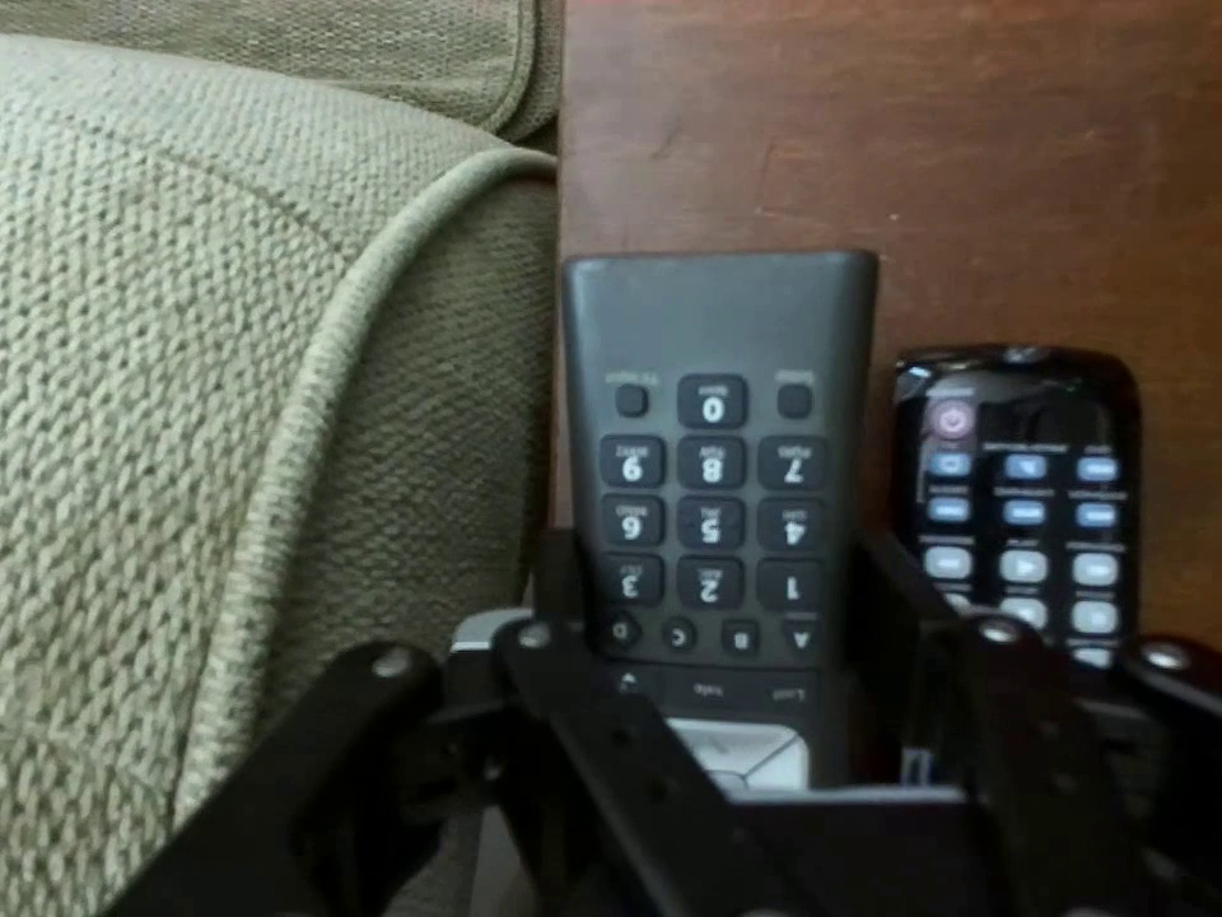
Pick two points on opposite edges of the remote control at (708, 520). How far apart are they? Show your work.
Physical size ≈ 4.6 cm
Edge pixels: (575, 523), (855, 517)
Apparent size = sqrt((855 - 575)^2 + (523 - 517)^2) = 280 px
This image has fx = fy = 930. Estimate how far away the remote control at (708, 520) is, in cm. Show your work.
Depth = focal length * physical size / apparent size = 930 * 4.6 / 280 = 15.3 cm
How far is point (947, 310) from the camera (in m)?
0.217
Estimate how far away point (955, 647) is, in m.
0.124
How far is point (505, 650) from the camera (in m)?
0.123
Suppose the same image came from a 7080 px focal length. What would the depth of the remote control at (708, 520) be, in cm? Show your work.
Depth = focal length * physical size / apparent size = 7080 * 4.6 / 280 = 116.3 cm
